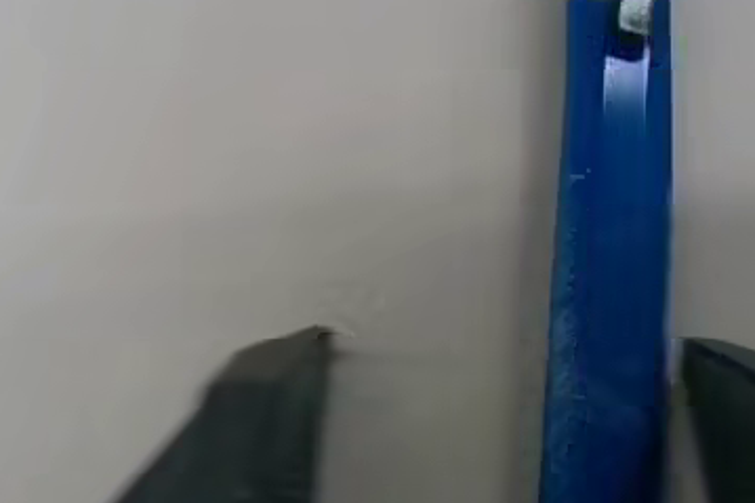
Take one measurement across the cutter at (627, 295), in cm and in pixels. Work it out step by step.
Real size ≈ 1.4 cm
Edges: (552, 291), (670, 298)
Size in the image = √((670 − 552)² + (298 − 291)²) = 118 px
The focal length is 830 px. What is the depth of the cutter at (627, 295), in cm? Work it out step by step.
Distance from the camera = focal length × real size / size in the image = 830 × 1.4 / 118 = 9.8 cm
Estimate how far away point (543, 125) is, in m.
0.110
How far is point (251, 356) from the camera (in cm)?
9.2
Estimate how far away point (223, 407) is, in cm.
7.6
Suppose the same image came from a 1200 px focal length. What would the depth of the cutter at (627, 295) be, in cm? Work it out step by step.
Distance from the camera = focal length × real size / size in the image = 1200 × 1.4 / 118 = 14.2 cm
